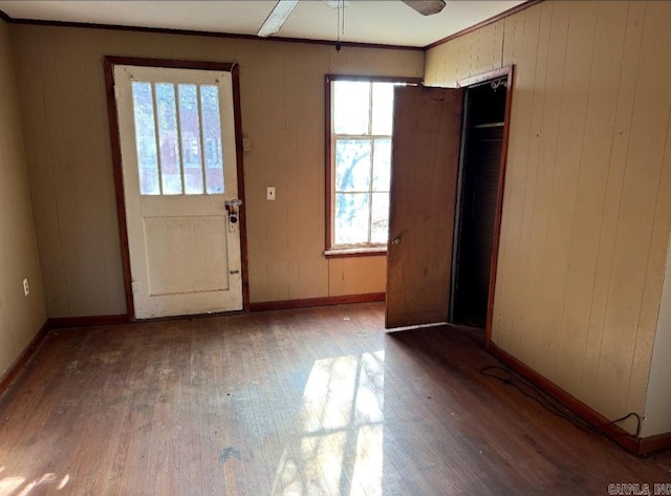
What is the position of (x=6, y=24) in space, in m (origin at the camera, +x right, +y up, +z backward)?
(-2.38, 1.62, -3.15)

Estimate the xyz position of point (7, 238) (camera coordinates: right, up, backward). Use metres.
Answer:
(-2.22, 0.06, -2.94)

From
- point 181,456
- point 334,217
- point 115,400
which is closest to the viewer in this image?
point 181,456

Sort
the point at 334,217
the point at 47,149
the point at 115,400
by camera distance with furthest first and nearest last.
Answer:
1. the point at 334,217
2. the point at 47,149
3. the point at 115,400

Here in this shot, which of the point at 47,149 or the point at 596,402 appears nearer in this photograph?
the point at 596,402

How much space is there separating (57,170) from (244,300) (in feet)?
6.08

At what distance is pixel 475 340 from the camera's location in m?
3.52

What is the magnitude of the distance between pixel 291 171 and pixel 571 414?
2821mm

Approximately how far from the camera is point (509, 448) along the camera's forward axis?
7.31ft

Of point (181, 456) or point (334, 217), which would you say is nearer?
point (181, 456)

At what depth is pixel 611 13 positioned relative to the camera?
219 centimetres

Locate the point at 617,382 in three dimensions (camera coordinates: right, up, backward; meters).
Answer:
(1.48, -0.70, -2.28)

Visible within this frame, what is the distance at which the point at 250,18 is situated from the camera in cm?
313

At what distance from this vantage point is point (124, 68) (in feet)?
11.1

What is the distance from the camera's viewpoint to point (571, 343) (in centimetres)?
255

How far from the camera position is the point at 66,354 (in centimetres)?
321

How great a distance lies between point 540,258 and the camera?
2.76m

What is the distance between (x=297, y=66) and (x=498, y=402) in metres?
3.07

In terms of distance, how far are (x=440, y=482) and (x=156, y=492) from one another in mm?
1272

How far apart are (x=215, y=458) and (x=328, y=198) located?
2521 millimetres

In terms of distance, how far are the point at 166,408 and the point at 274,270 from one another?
1751 mm

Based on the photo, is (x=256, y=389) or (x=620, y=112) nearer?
(x=620, y=112)

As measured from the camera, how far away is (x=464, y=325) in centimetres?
385
